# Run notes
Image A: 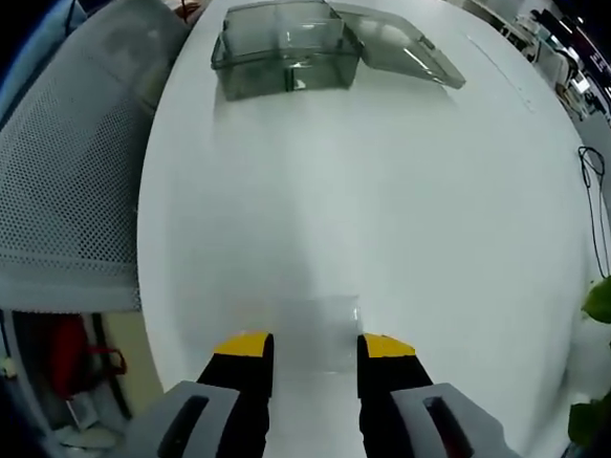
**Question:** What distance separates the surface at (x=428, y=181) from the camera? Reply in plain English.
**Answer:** Close to 146 mm.

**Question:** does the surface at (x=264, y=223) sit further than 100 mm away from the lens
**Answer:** Yes.

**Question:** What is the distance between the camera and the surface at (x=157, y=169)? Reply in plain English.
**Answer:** Depth: 147 mm.

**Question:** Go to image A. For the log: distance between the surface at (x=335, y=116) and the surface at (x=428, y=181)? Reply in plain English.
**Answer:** Roughly 87 mm in a straight line.

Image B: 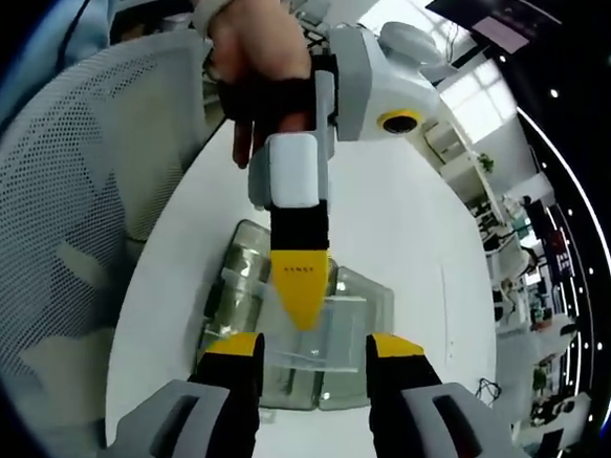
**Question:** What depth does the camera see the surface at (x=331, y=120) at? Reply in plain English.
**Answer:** It's 130 mm away.

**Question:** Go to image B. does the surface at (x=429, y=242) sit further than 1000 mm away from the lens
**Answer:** No.

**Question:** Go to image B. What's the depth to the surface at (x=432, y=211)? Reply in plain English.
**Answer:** I'd say 585 mm.

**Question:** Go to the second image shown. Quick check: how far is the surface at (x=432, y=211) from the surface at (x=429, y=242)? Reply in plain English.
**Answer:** That's roughly 147 mm.

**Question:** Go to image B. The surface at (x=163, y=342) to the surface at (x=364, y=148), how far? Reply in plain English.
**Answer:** I get 528 mm.

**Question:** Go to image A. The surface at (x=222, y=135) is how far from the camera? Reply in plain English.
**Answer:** 154 mm from the camera.

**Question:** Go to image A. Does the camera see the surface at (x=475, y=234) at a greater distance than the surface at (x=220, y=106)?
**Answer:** No.

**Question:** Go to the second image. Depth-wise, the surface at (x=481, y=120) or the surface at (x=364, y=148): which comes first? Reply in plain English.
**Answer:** The nearer one is the surface at (x=364, y=148).

